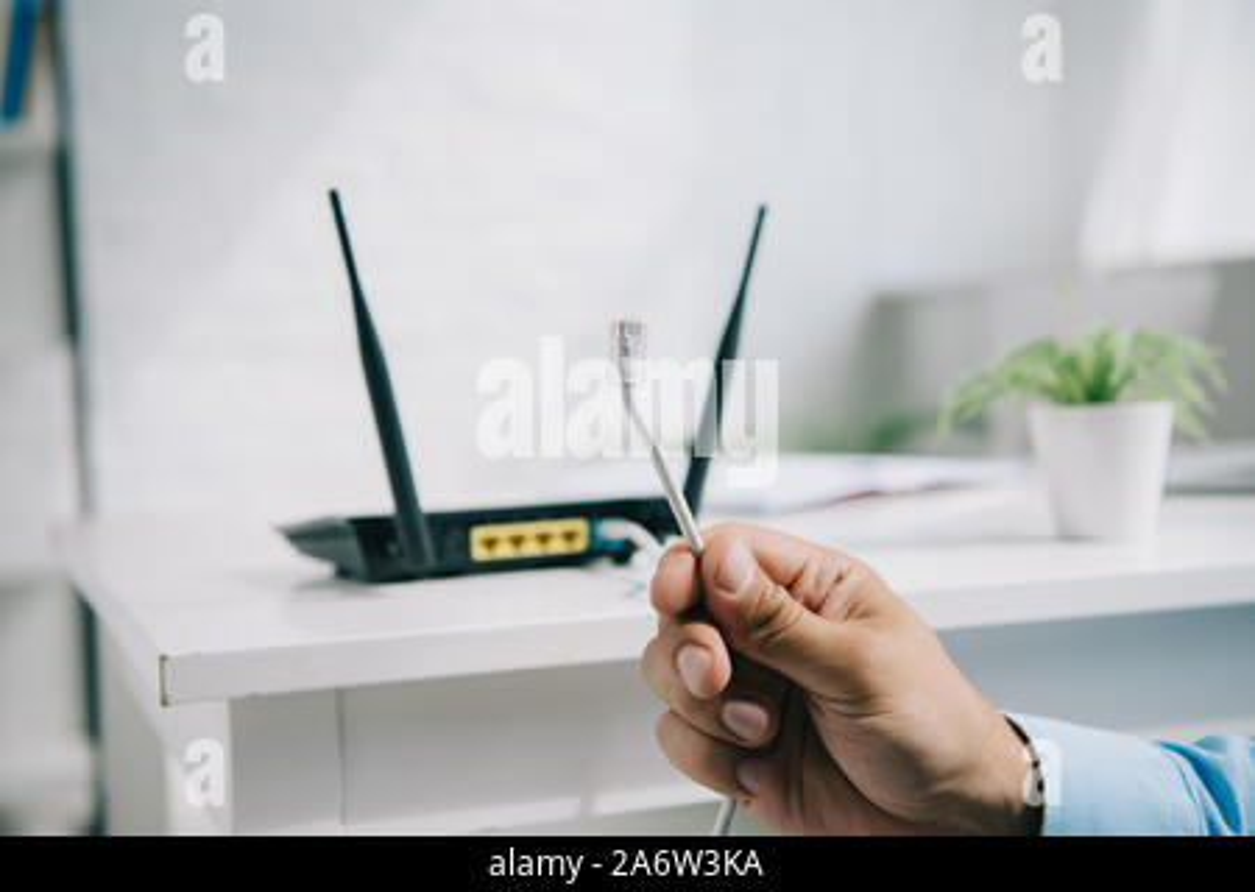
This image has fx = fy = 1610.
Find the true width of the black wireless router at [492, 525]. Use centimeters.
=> I'd estimate 19.2 centimeters.
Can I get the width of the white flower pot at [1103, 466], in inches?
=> Roughly 2.9 inches.
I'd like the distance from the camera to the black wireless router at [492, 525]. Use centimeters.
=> Maybe 75.6 centimeters.
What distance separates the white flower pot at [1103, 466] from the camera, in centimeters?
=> The depth is 85.4 centimeters.
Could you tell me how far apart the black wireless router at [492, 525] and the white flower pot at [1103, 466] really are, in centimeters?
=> That's roughly 33.1 centimeters.
